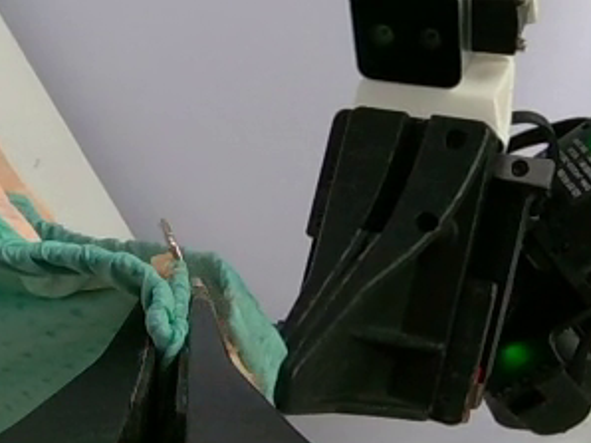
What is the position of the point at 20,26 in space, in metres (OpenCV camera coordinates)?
(-0.298, -0.211, 0.813)

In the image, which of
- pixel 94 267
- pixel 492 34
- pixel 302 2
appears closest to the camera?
pixel 94 267

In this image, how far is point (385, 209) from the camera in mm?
257

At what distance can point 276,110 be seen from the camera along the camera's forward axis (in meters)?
0.80

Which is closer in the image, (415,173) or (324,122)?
(415,173)

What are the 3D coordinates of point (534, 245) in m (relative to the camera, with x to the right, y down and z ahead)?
(0.099, 0.010, 0.337)

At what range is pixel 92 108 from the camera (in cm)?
81.6

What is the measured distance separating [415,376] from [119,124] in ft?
2.04

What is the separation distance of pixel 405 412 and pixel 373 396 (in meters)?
0.01

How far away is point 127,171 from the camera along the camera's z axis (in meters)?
0.82

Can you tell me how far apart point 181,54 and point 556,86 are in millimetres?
372

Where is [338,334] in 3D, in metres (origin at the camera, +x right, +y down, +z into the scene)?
(0.011, 0.031, 0.216)

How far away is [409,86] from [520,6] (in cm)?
4.5

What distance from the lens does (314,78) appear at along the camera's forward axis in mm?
795

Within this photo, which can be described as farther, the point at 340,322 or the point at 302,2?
the point at 302,2

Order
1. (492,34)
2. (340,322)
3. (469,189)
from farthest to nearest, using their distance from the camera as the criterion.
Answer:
1. (492,34)
2. (469,189)
3. (340,322)

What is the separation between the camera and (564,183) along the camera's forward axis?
33.0cm

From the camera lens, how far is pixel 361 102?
29.2 cm

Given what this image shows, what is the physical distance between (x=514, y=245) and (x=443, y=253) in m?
0.03

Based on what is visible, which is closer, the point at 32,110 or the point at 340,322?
the point at 340,322

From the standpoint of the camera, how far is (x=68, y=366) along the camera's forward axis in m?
0.15

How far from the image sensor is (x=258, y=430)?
8.6cm

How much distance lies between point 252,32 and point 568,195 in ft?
1.72
